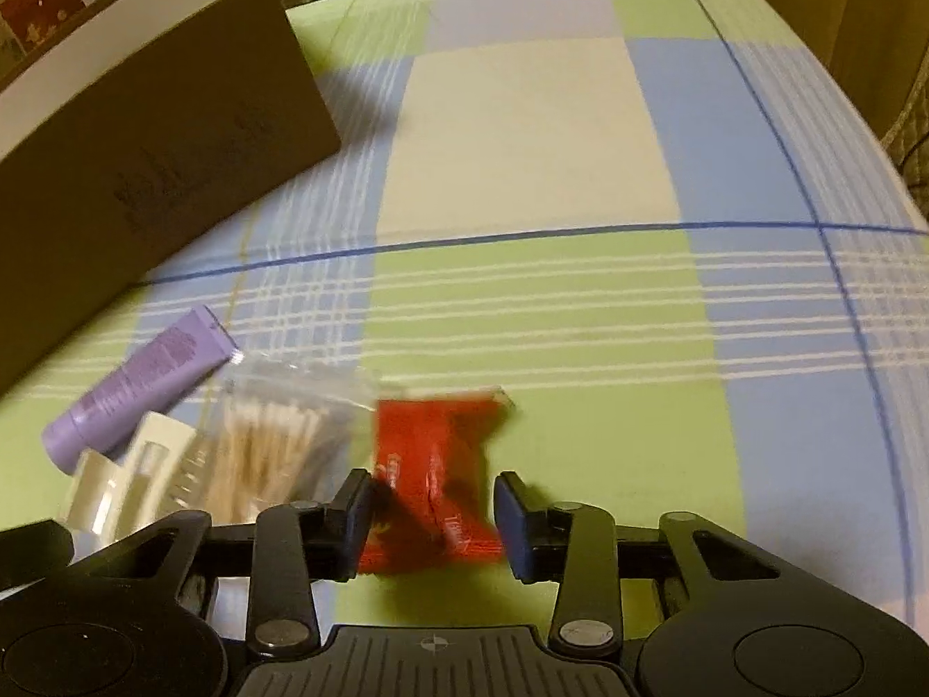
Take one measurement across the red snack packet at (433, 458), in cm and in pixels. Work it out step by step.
Physical span ~ 5.0 cm
Edges: (430, 567), (435, 399)
Span in pixels = sqrt((435 - 430)**2 + (567 - 399)**2) = 168 px
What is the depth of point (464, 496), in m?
0.15
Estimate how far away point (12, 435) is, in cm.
24.8
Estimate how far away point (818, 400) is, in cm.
16.7
